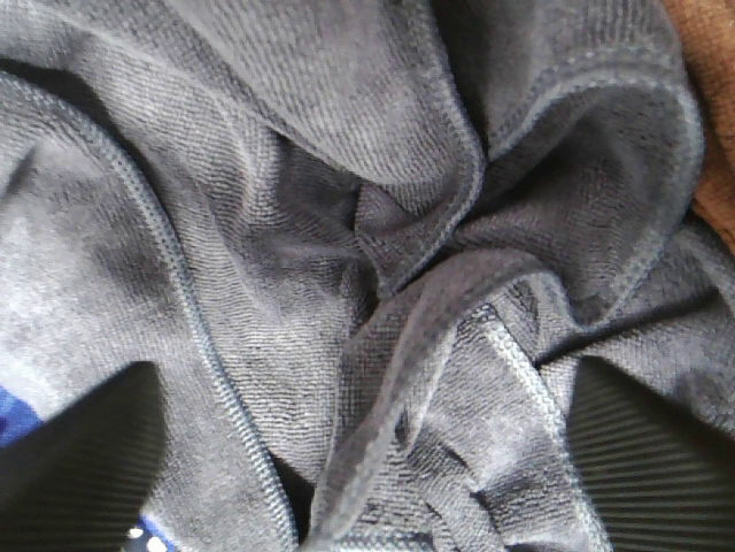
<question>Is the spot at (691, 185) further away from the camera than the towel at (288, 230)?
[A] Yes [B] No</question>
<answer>[B]</answer>
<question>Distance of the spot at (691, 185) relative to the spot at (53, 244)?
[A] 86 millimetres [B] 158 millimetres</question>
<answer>[B]</answer>
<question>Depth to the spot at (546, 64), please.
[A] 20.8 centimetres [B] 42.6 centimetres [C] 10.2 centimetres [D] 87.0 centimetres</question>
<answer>[C]</answer>
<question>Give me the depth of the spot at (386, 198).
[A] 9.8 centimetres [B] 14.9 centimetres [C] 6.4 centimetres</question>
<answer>[B]</answer>
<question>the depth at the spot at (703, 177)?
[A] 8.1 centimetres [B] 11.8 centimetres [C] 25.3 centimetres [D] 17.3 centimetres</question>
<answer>[B]</answer>
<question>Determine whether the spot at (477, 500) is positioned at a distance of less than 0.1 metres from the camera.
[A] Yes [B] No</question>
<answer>[B]</answer>
